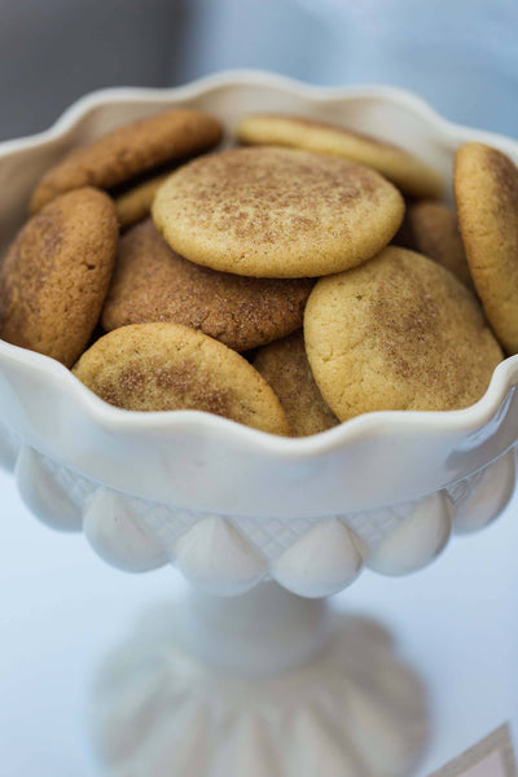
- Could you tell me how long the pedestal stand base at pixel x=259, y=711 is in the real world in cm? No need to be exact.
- Roughly 11 cm.
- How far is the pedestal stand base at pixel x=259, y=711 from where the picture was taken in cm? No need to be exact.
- Roughly 46 cm.
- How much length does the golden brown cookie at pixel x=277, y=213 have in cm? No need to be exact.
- Roughly 8 cm.
